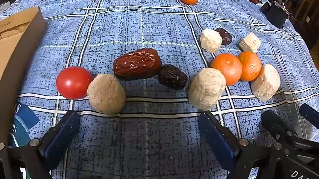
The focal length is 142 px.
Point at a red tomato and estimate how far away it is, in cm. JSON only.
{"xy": [73, 82], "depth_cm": 10.3}
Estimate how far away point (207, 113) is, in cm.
9.6
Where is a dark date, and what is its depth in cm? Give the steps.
Location: (173, 76)
Edges: (159, 70), (186, 84)
Size in the image = sqrt((186 - 159)^2 + (84 - 70)^2) = 30 px
Real size: about 2.6 cm
Depth = focal length * real size / size in the image = 142 * 2.6 / 30 = 12.3 cm
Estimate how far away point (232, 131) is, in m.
0.099
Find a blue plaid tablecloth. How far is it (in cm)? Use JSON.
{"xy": [140, 25], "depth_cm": 17.8}
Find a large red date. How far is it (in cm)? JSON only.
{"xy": [137, 64], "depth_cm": 11.9}
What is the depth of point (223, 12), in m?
0.220
